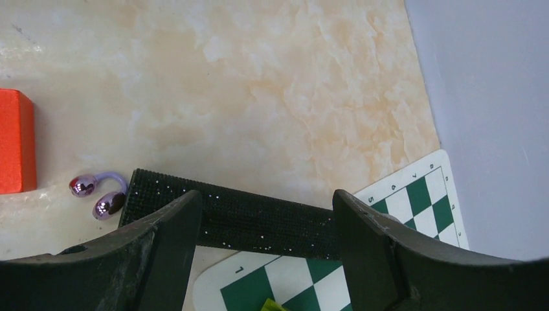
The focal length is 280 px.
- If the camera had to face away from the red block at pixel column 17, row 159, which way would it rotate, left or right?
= right
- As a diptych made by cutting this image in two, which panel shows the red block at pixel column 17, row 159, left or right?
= left
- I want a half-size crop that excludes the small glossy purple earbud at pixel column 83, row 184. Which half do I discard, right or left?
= left
